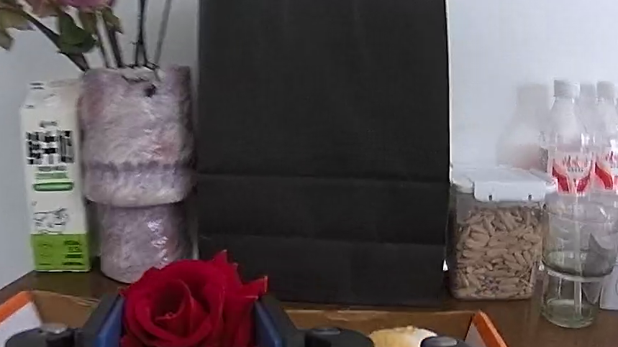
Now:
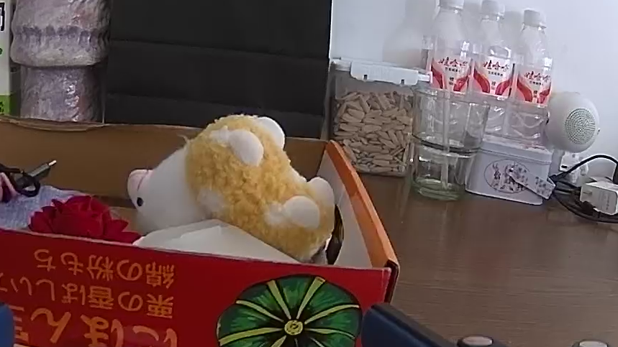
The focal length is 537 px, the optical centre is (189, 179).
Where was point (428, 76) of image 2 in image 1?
[553, 184]
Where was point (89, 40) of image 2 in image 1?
[173, 174]
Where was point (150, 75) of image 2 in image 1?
[247, 212]
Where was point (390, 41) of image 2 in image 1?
[503, 138]
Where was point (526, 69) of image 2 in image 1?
out of view
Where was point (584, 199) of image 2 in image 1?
out of view
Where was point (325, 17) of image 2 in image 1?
[443, 133]
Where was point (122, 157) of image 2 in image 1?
hidden
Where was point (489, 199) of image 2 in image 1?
out of view
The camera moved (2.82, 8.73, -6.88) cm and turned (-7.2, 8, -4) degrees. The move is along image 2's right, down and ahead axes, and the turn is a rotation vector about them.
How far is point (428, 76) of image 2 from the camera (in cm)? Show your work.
Match in image 1: (553, 184)
Lens distortion: too large to triangulate
Depth ≈ 55.9 cm
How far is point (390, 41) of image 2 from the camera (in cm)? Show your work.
Match in image 1: (503, 138)
Lens distortion: too large to triangulate
Depth ≈ 65.1 cm
